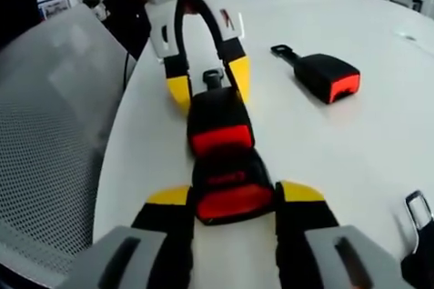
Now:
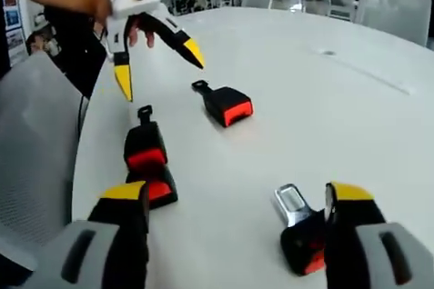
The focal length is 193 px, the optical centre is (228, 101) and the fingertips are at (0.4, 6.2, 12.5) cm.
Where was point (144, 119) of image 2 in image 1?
[212, 84]
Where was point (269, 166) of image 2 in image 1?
[388, 164]
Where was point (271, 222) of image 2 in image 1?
[393, 242]
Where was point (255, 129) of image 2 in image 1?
[362, 111]
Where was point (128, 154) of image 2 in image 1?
[193, 132]
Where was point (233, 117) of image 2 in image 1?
[337, 93]
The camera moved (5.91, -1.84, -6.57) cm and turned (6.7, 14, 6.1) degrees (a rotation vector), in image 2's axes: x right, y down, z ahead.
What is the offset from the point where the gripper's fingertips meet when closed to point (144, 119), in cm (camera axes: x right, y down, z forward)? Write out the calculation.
Match in image 1: (212, 84)
Lens distortion: too large to triangulate
Depth: about 29.0 cm
Right of the camera: about -13.6 cm
Down from the camera: about 2.9 cm
Offset = (right, down, depth) - fingertips = (-13.6, 2.9, 29.0) - (0.4, 6.2, 12.5) = (-14.0, -3.3, 16.5) cm
Would the fingertips close on that exact spot? no
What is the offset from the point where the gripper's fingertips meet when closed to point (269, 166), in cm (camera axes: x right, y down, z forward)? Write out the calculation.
Match in image 1: (388, 164)
Lens distortion: too large to triangulate
Depth: about 19.6 cm
Right of the camera: about 4.5 cm
Down from the camera: about 7.1 cm
Offset = (right, down, depth) - fingertips = (4.5, 7.1, 19.6) - (0.4, 6.2, 12.5) = (4.1, 0.9, 7.1) cm
Would the fingertips close on that exact spot? no
